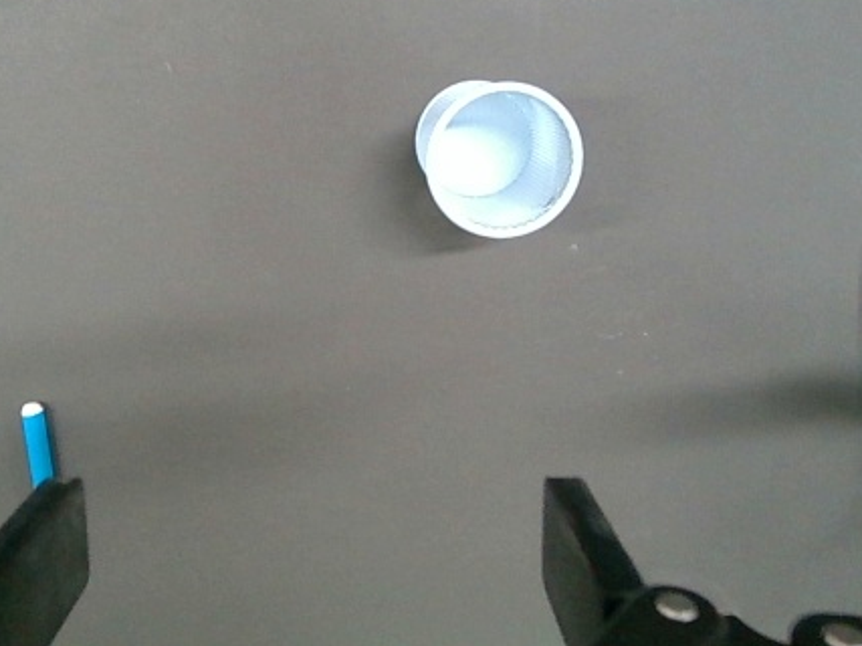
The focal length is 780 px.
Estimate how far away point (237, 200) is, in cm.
55.0
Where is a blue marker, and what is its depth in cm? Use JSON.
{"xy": [33, 410], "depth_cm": 57.4}
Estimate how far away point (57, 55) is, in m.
0.53
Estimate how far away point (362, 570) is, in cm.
60.9
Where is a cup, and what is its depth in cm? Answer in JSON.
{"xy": [499, 146], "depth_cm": 53.2}
